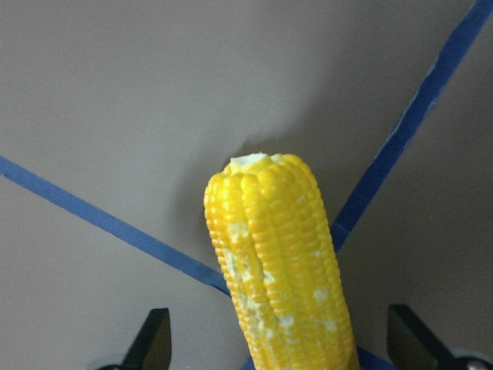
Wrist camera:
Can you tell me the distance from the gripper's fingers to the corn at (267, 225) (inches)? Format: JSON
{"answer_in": 2.1}
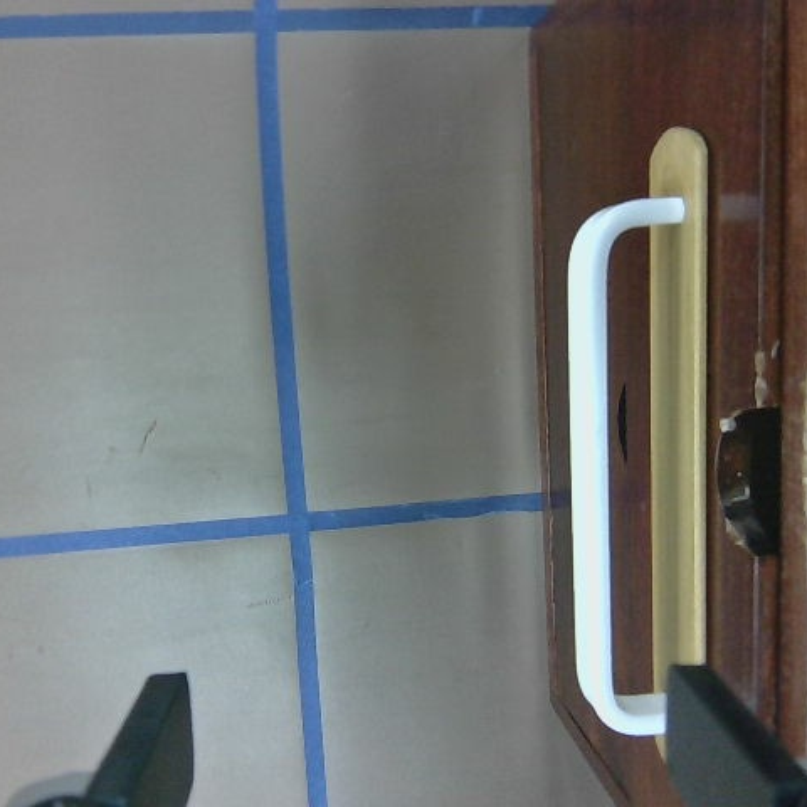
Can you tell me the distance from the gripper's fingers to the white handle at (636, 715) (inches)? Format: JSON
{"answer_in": 4.6}
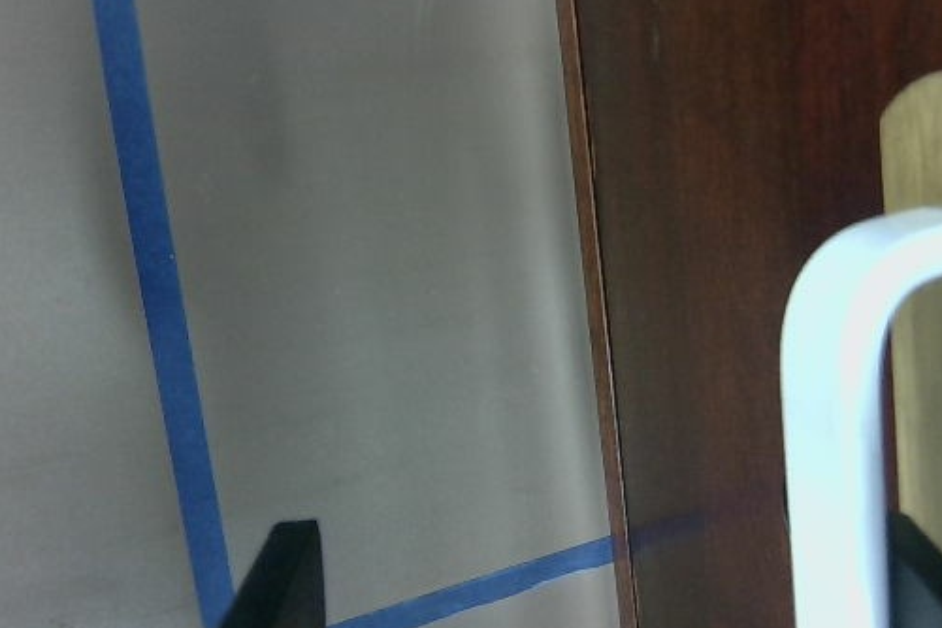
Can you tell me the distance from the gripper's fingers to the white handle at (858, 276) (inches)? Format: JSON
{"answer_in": 2.8}
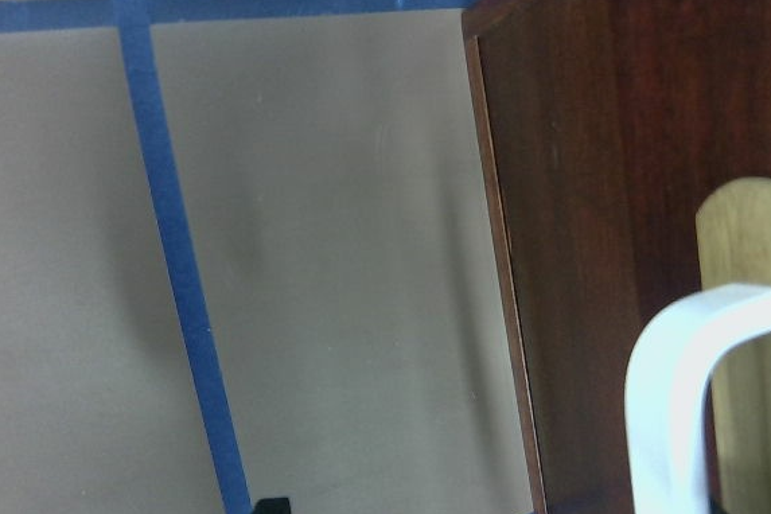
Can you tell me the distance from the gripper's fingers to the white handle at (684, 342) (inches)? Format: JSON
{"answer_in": 2.7}
